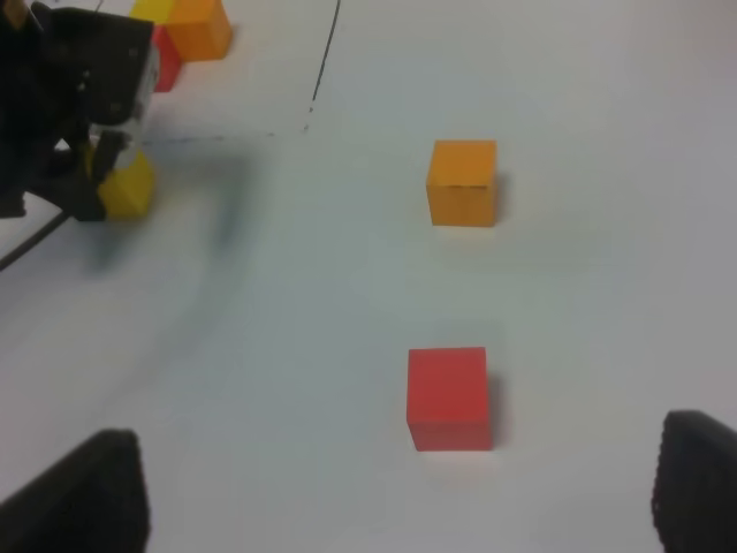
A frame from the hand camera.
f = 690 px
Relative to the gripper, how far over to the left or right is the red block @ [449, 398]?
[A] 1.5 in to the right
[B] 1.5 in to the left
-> A
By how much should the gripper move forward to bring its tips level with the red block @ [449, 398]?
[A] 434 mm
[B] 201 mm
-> B
